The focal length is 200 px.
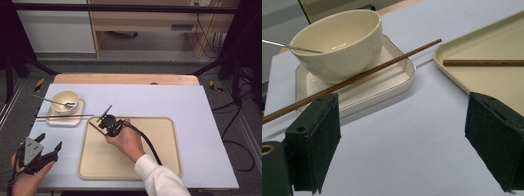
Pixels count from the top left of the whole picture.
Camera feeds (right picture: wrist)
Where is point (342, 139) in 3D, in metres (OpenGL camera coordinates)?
(-0.053, -0.043, -0.211)

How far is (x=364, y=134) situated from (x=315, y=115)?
0.440 feet

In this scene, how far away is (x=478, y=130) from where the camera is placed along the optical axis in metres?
0.095

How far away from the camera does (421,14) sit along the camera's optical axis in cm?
39.6

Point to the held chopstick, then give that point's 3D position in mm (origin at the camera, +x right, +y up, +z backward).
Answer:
(511,62), at (134, 41, -236)

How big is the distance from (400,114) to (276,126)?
0.155 meters

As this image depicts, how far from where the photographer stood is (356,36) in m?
0.305

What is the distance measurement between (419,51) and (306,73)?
179 mm

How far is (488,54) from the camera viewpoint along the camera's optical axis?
0.855 ft

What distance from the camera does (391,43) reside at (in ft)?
0.980

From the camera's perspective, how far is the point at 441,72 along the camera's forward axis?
0.258m

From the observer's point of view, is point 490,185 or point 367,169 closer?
point 490,185

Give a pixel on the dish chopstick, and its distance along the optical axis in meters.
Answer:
(347, 84), 0.243 meters

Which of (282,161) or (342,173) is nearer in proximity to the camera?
(282,161)

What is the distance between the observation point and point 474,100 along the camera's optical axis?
0.319 feet

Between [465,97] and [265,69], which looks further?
[265,69]

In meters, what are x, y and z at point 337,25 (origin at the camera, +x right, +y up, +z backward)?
(-0.083, 0.109, -0.299)

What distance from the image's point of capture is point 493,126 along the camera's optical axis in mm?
84

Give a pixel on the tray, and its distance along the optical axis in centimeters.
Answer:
(484, 81), 22.8 centimeters

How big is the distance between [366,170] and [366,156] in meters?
0.014
